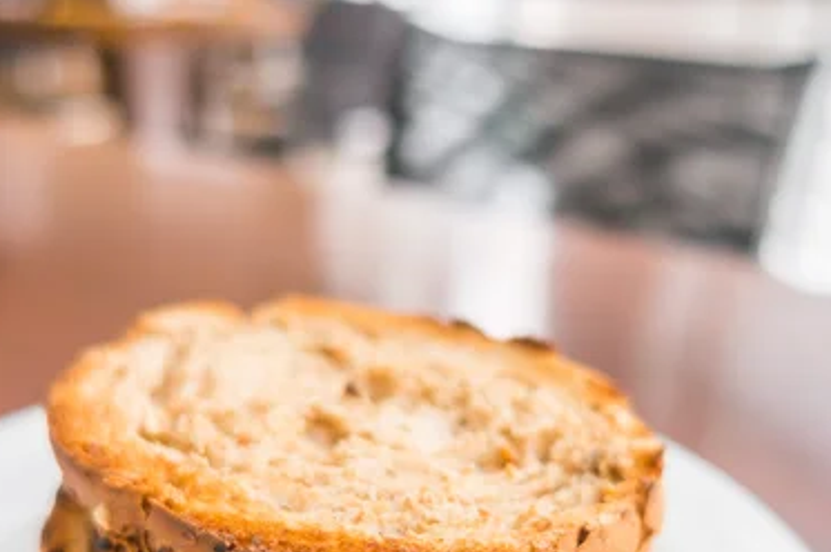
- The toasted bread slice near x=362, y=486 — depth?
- ~23.9 centimeters
